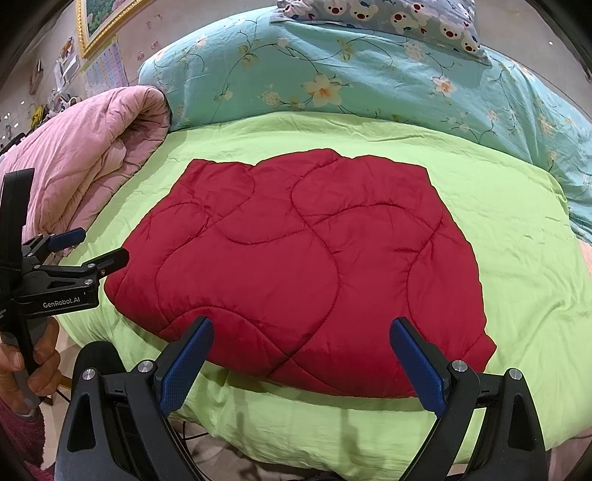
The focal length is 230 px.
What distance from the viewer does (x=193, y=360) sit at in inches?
3.38

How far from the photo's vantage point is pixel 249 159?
527 mm

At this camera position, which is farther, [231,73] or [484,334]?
[231,73]

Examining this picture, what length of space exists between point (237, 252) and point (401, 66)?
576mm

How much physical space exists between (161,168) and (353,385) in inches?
27.91

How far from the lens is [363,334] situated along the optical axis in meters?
0.158

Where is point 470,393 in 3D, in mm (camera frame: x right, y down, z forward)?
(56, 48, 45)

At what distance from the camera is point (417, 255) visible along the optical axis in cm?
20.0

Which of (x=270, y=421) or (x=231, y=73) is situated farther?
(x=231, y=73)

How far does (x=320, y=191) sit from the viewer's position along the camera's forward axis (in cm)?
26.9

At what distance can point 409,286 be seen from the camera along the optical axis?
17.6 centimetres

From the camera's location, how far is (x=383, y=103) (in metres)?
0.481

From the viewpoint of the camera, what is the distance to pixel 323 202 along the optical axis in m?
0.254

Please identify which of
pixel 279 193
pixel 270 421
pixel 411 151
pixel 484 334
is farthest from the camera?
pixel 411 151

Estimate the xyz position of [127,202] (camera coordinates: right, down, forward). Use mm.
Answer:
(-471, -113, 511)

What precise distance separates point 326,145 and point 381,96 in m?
0.199

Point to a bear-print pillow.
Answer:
[389, 16]

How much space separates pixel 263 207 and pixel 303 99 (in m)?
0.444
